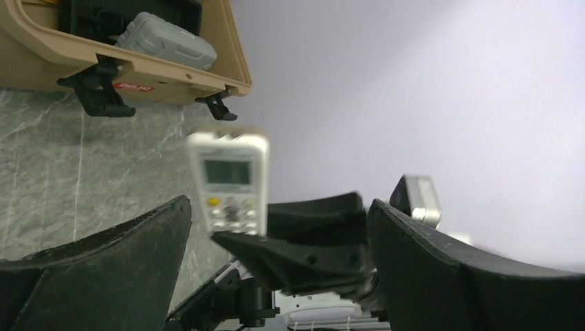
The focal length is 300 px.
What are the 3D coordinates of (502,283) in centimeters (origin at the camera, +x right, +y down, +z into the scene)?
(3.9, 2.1, 5.4)

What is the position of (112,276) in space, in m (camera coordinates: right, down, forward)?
(-0.051, 0.031, 0.083)

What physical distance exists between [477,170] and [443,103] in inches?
7.21

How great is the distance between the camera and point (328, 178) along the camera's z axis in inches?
31.64

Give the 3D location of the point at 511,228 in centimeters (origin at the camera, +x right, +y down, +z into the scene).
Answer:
(53.8, 15.0, 72.1)

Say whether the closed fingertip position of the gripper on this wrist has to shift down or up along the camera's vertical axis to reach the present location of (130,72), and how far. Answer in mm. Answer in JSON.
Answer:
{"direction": "up", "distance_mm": 135}

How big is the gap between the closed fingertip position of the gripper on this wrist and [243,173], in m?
0.049

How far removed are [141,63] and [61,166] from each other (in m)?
0.195

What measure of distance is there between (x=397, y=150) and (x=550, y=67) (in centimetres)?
35.6

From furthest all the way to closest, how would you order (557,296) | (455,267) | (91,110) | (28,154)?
(28,154), (91,110), (455,267), (557,296)

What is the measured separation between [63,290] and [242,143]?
0.392 ft

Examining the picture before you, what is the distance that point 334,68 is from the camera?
29.48 inches

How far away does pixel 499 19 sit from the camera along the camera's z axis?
2.085ft

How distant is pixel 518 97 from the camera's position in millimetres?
658

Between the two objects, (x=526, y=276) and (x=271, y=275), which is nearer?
(x=526, y=276)

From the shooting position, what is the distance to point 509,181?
69.9 cm

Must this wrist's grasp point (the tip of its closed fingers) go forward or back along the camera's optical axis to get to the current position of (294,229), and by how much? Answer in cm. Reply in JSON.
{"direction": "forward", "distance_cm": 12.0}

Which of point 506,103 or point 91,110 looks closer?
point 91,110

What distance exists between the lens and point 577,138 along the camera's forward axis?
648 millimetres

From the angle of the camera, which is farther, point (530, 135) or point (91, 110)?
point (530, 135)

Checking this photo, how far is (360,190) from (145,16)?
602 mm

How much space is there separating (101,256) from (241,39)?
82.9 centimetres

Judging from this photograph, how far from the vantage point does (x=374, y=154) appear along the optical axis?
2.492 feet

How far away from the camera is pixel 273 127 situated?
825 millimetres

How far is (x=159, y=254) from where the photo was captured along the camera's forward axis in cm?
11.1

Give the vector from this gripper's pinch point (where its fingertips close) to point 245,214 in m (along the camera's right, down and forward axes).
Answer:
(-0.028, 0.017, 0.072)

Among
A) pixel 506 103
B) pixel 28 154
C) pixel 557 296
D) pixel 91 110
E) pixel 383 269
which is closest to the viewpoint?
pixel 557 296
